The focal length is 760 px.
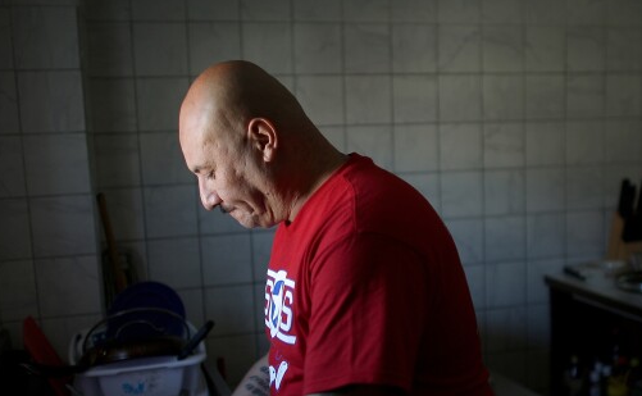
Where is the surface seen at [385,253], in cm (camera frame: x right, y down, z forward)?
(8, 7, 97)

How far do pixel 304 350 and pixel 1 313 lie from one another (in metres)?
1.29

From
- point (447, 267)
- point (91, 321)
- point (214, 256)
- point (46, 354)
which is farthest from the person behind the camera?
point (214, 256)

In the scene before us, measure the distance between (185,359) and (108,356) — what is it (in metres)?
0.17

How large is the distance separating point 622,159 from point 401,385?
2.34 metres

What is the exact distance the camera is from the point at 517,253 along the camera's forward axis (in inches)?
113

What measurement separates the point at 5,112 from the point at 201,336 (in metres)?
0.84

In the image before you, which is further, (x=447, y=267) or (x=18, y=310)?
(x=18, y=310)

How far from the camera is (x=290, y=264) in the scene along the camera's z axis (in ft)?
3.71

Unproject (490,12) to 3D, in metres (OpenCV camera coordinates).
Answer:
(0.61, -0.67, 2.76)

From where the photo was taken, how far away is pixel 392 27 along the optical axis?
2.68 m

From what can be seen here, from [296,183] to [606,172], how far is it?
7.00 ft

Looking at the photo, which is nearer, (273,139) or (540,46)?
(273,139)

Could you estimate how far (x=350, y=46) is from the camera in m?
2.64

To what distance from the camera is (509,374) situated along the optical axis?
291 cm

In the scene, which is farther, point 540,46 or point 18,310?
point 540,46

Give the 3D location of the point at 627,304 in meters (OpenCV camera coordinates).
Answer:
(0.98, 0.34, 2.35)

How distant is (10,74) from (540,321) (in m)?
2.05

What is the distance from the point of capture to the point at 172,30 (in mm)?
2496

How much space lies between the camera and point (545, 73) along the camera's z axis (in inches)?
112

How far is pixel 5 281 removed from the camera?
2092mm

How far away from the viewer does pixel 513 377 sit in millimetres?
2912

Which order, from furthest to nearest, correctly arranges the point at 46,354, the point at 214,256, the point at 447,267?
the point at 214,256
the point at 46,354
the point at 447,267
